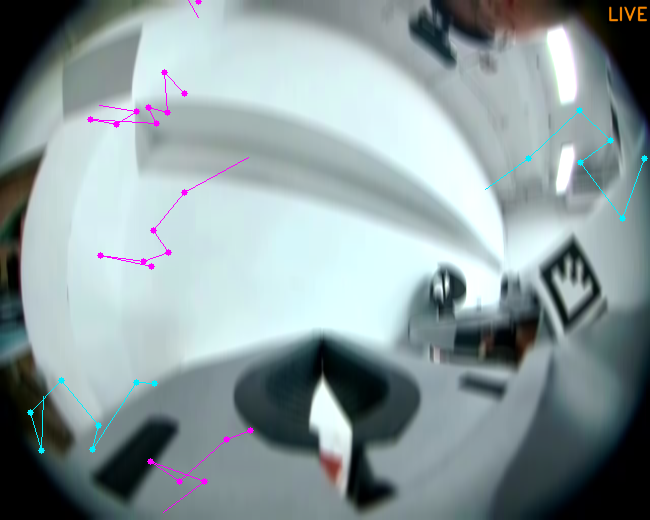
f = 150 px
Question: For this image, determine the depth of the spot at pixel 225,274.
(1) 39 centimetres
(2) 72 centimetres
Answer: (1)

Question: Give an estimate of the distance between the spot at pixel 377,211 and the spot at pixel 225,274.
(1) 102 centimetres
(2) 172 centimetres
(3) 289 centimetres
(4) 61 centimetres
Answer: (4)

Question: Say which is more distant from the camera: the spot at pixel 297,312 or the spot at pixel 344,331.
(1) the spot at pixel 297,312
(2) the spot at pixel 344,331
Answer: (2)

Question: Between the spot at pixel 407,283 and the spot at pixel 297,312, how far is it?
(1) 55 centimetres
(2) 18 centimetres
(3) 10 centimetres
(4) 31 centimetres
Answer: (1)

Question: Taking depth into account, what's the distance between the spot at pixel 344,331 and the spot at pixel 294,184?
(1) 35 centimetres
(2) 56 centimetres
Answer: (2)

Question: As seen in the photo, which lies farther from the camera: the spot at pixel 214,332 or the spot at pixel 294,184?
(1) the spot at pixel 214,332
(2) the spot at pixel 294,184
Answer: (2)

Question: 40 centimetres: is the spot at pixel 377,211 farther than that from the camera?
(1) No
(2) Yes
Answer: (2)

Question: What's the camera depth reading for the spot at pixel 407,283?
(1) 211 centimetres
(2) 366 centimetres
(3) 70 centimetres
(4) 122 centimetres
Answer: (3)

